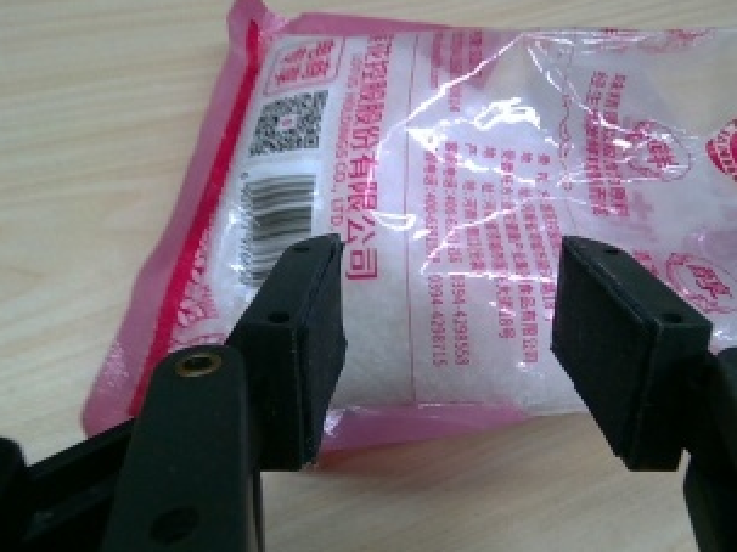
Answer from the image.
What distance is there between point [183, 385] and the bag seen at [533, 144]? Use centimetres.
10.8 cm.

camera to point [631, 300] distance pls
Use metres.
0.078 m.

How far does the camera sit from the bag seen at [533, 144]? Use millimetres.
138 mm.

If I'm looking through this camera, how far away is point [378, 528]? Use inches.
5.0 in.

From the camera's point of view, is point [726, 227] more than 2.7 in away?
Yes.

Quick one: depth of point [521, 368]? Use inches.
4.6 in.

